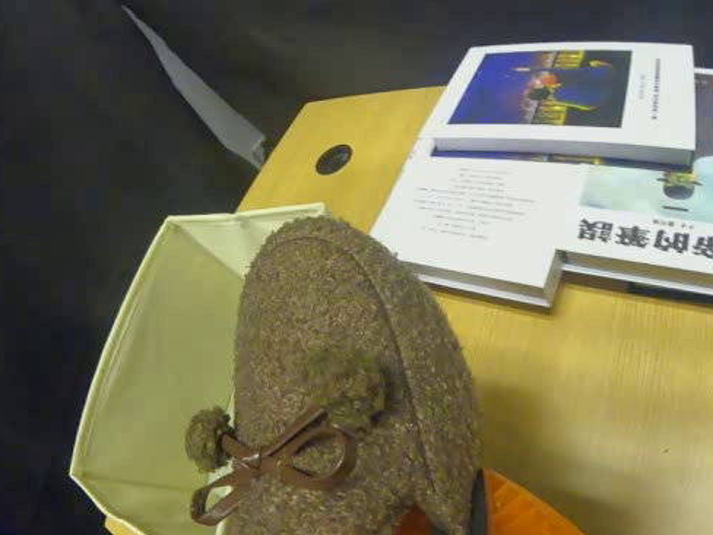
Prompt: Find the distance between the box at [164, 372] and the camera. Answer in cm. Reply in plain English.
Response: Measured from the camera, the box at [164, 372] is 42.0 cm away.

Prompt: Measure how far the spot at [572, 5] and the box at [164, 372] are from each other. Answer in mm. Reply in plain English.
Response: The box at [164, 372] lies at a distance from the spot at [572, 5] of about 653 mm.

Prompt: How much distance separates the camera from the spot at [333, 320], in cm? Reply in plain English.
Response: Looking through the camera, the spot at [333, 320] is about 14.1 cm away.

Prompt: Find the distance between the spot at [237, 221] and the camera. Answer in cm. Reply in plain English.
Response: The spot at [237, 221] lies at roughly 36.3 cm from the camera.

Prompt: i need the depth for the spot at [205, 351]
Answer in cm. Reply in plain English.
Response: The camera sees the spot at [205, 351] at a depth of 46.8 cm.

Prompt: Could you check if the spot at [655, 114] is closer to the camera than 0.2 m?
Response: No

